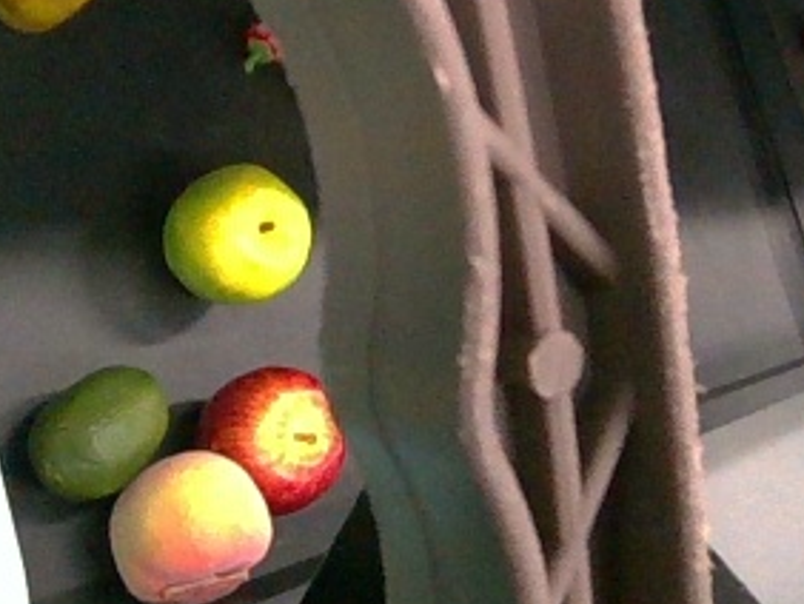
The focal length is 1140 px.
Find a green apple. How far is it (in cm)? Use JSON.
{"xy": [235, 229], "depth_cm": 62.5}
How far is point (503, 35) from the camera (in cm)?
7.0
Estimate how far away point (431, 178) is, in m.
0.07
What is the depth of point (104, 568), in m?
0.56
